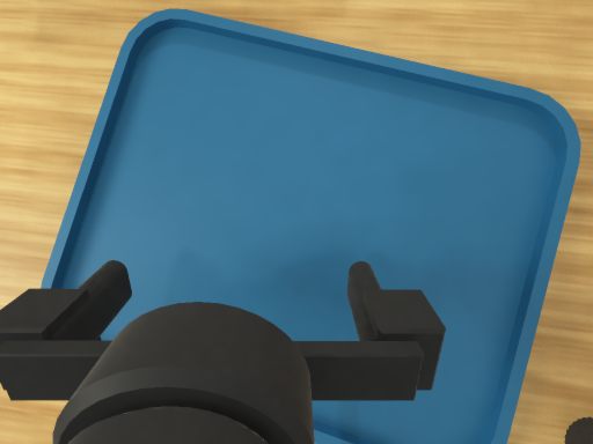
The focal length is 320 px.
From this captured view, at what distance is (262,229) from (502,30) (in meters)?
0.17

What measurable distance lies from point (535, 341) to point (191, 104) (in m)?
0.23

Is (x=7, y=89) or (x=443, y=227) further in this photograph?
(x=7, y=89)

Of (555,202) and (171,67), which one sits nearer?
(555,202)

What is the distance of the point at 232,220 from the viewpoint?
178 mm

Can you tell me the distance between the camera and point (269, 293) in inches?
6.81

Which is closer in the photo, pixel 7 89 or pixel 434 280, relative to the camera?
pixel 434 280

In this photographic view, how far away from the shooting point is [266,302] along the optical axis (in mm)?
173

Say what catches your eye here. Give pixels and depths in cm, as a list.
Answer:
- tray [321, 190]: 17.5 cm

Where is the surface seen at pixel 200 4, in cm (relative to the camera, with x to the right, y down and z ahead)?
(-5.8, -13.2, 19.3)

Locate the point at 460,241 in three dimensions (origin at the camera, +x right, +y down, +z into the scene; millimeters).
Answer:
(85, 10, 167)

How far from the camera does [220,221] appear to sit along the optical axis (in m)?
0.18

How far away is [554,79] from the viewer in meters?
0.17

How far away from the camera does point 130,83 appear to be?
19.0cm

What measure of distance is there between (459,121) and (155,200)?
0.568 feet

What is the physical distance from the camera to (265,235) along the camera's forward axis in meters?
0.18

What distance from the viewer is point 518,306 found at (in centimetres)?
16.2

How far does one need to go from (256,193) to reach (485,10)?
0.16 metres
